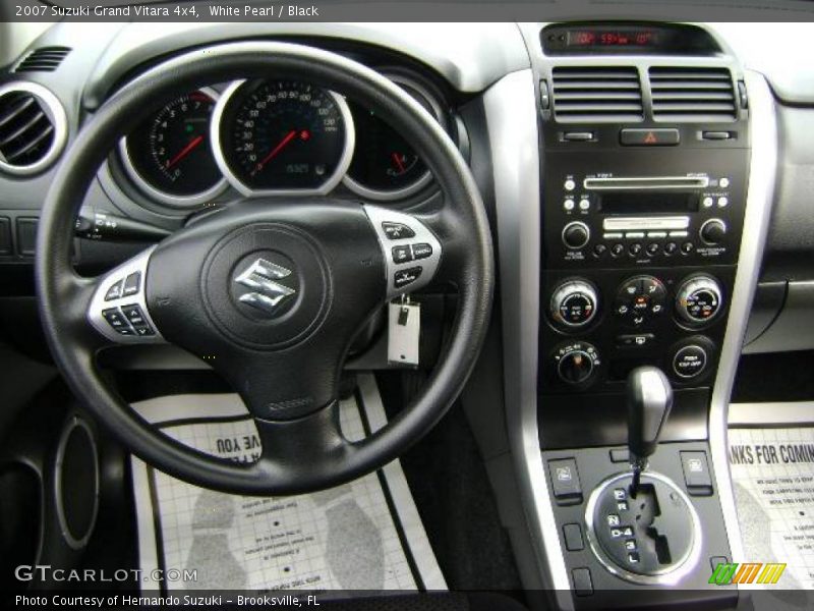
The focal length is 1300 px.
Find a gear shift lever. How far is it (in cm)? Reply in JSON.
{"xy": [645, 415], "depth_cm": 128.7}
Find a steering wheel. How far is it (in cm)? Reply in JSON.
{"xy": [255, 267], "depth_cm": 118.6}
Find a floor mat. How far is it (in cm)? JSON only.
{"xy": [276, 525], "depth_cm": 159.0}
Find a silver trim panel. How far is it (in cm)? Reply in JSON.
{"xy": [742, 290], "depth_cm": 139.4}
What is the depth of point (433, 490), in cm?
168.7
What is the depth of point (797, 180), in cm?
139.4
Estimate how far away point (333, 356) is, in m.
1.201
